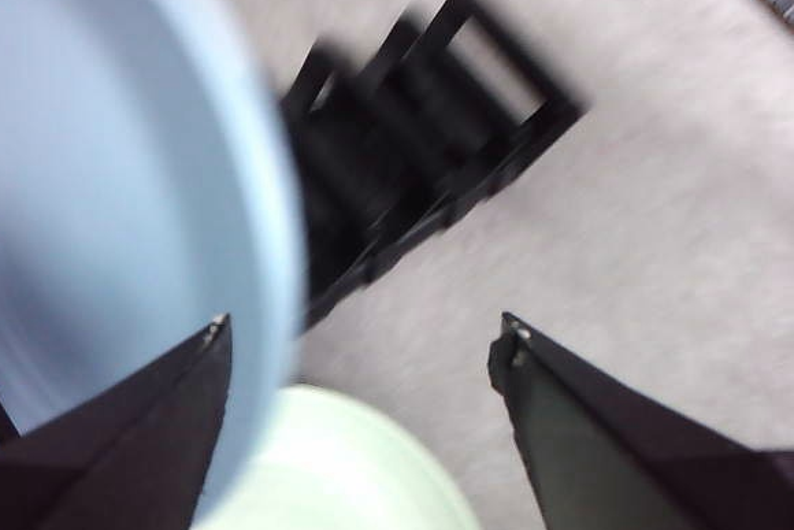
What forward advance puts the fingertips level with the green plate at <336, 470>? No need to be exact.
12 cm

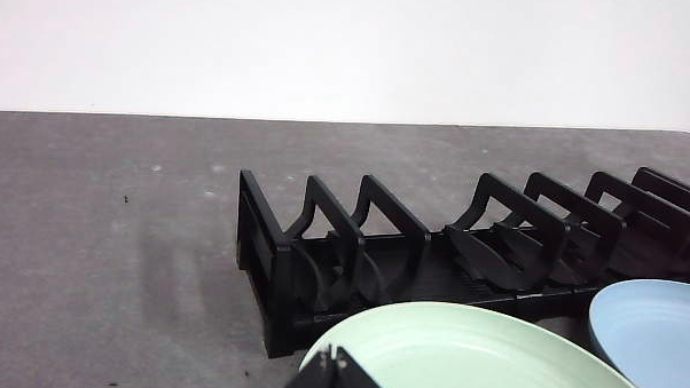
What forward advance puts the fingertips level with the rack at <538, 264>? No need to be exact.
25 cm

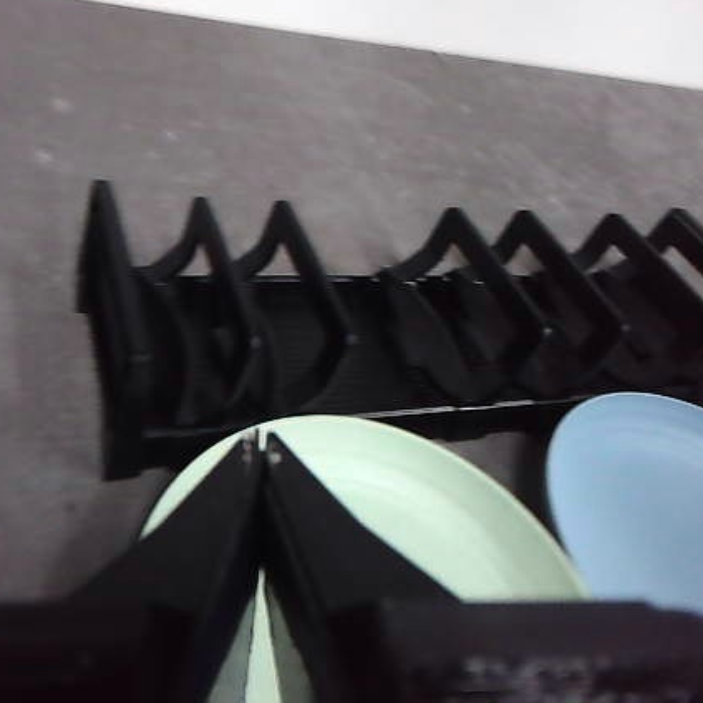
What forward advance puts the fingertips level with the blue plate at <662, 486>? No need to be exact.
24 cm

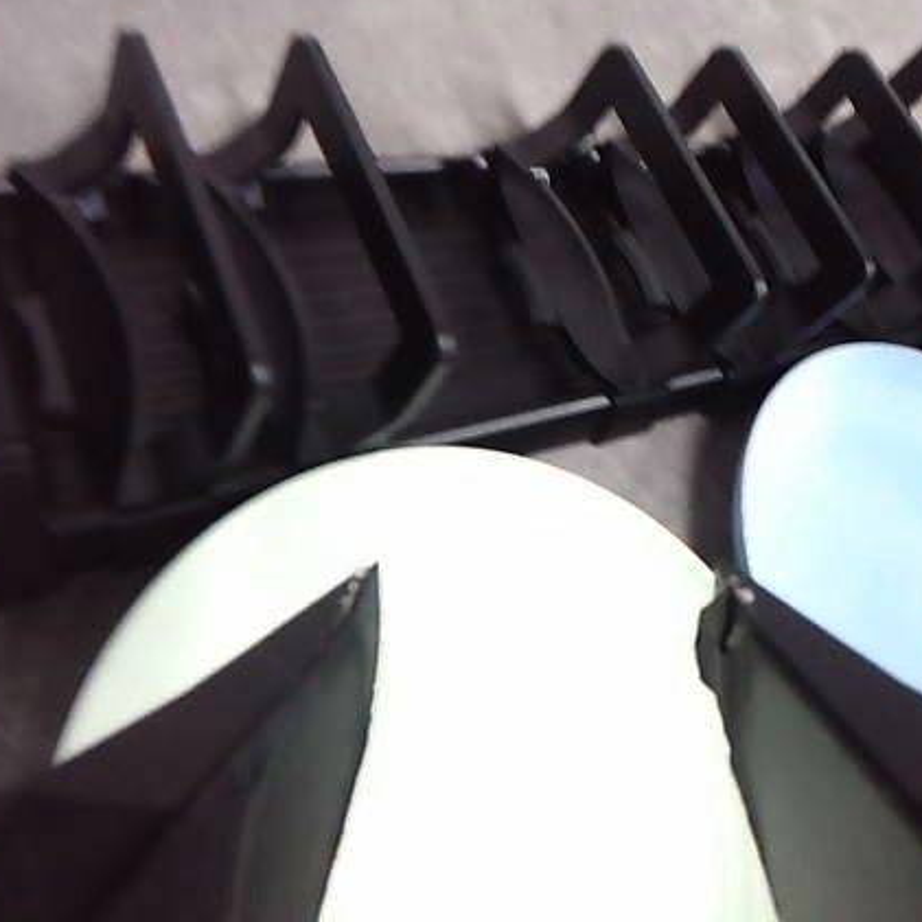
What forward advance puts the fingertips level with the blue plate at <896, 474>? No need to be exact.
25 cm

